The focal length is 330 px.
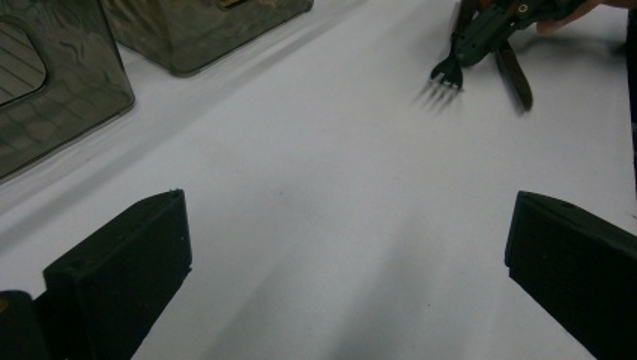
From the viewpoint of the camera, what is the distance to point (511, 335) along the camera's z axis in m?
0.128

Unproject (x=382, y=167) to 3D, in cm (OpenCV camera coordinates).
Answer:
(3.5, -0.6, 17.6)

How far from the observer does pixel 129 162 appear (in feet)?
0.515

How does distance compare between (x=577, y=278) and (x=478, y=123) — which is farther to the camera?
(x=478, y=123)

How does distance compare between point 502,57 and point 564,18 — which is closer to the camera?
point 564,18

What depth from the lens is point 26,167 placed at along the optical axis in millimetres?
146

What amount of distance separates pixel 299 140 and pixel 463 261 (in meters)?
0.102

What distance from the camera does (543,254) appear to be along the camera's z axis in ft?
0.248

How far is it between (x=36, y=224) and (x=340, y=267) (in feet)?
0.413

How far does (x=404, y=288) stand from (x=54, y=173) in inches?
6.47

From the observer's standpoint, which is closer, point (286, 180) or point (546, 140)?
point (286, 180)

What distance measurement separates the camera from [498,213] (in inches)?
6.56

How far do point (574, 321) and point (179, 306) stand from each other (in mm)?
118

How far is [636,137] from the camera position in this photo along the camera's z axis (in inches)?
9.03

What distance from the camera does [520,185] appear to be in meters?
0.182

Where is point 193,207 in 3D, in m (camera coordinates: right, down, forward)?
(-0.056, 0.013, 0.146)

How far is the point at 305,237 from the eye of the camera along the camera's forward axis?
5.66 inches

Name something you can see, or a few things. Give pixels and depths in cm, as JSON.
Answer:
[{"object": "fork", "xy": [449, 74], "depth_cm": 23.4}]
